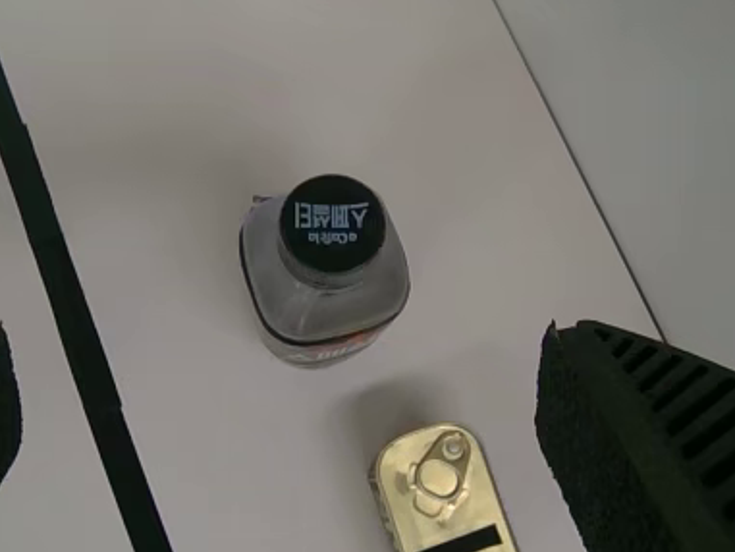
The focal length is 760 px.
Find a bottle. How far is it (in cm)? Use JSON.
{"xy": [325, 269], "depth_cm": 27.0}
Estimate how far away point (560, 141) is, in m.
0.468
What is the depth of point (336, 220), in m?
0.274
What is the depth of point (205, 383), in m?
0.420
